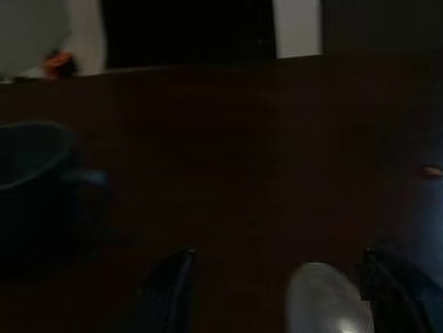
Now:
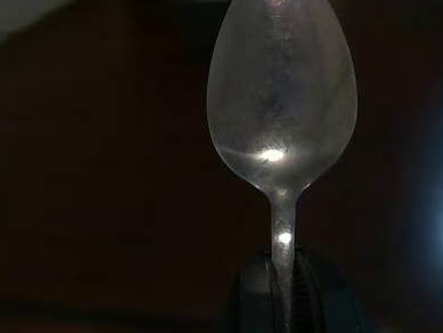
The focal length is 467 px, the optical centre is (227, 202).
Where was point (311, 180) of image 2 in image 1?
moved
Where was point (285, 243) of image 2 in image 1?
moved
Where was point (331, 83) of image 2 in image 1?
moved
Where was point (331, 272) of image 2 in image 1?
on the gripper
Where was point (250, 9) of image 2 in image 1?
moved
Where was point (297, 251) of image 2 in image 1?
on the gripper
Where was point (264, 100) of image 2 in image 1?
moved
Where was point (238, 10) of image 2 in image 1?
moved
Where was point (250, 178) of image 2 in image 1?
moved
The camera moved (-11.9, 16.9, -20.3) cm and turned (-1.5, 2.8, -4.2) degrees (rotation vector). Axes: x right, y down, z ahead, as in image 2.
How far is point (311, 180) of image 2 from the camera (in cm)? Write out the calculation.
In image 1: it moved, so can't triangulate
Depth by eye ≈ 12.9 cm
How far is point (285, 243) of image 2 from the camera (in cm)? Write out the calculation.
In image 1: it moved, so can't triangulate
Depth by eye ≈ 11.6 cm
